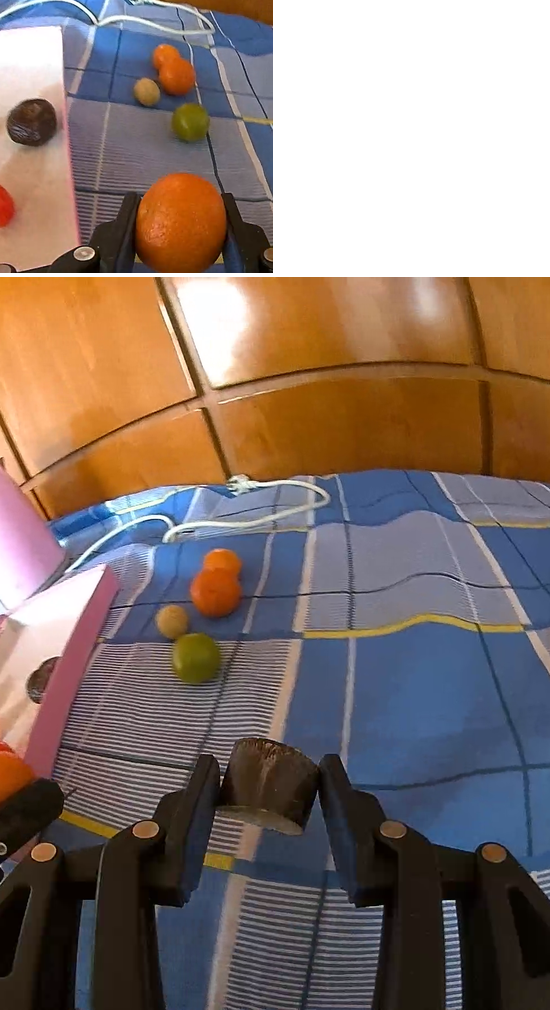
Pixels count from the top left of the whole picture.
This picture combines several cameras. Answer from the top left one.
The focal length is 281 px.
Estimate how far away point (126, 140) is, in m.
0.232
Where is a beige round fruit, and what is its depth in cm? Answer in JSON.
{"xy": [147, 92], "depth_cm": 26.7}
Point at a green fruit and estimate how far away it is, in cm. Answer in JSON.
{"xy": [190, 122], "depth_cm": 23.5}
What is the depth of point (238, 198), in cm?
20.9
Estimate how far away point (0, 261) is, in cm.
12.8
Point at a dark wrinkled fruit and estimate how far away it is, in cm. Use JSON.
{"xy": [30, 122], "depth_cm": 18.8}
